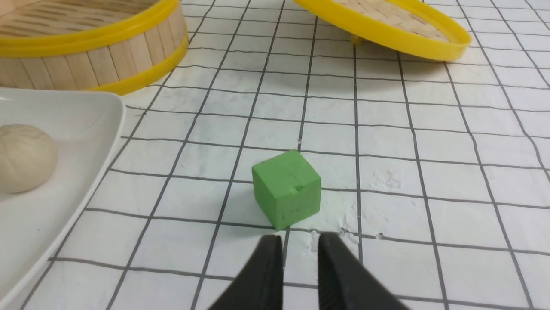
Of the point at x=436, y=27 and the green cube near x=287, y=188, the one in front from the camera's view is the green cube near x=287, y=188.
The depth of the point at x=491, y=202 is 291mm.
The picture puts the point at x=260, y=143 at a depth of 339mm.
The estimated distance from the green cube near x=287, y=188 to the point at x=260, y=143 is 97mm.
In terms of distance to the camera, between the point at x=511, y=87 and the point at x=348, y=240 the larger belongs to the point at x=511, y=87.
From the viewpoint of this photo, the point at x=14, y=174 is 263mm away.
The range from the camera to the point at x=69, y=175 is 301mm.
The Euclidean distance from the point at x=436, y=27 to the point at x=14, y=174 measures 470mm.
